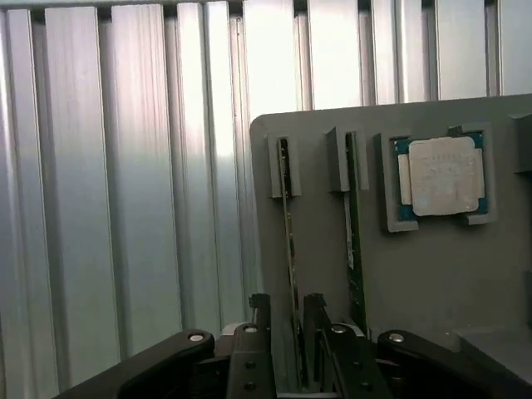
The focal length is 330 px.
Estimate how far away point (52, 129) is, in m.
0.199
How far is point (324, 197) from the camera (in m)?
0.195
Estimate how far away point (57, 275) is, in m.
0.201
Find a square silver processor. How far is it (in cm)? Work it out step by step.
Location: (444, 168)
Edges: (443, 137), (449, 213)
Size in pixels = sqrt((449 - 443)^2 + (213 - 137)^2) = 76 px
Real size ≈ 4.3 cm
Distance = focal length * real size / size in pixels = 330 * 4.3 / 76 = 18.7 cm
